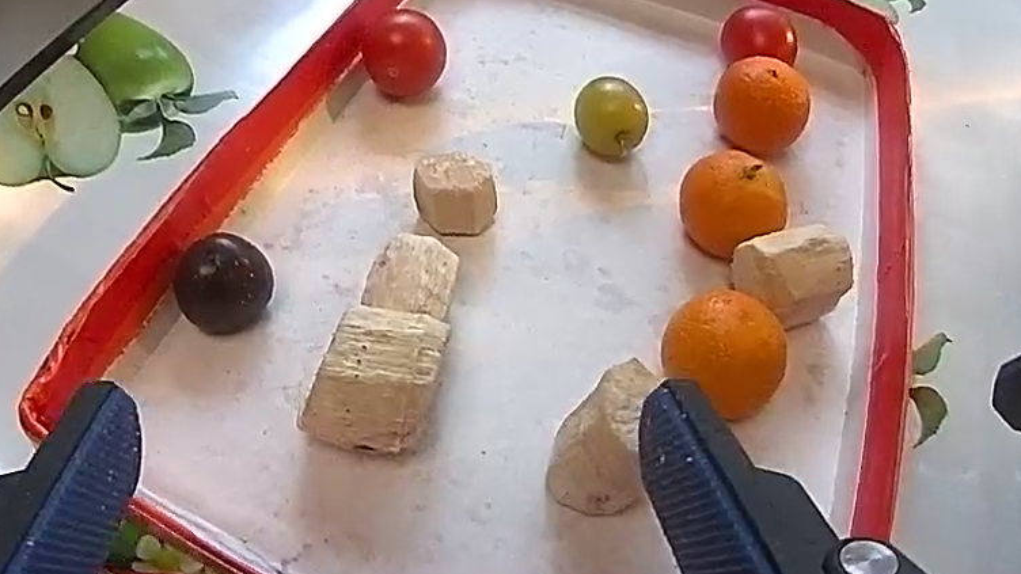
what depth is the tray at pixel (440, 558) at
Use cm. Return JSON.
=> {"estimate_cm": 18.8}
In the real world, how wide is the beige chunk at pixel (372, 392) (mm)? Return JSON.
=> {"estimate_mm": 28}
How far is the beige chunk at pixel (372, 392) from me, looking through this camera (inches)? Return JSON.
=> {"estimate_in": 7.5}
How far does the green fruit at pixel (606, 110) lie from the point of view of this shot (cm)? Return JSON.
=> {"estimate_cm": 27.6}
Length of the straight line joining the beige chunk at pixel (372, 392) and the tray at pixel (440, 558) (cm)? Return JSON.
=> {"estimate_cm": 4.6}
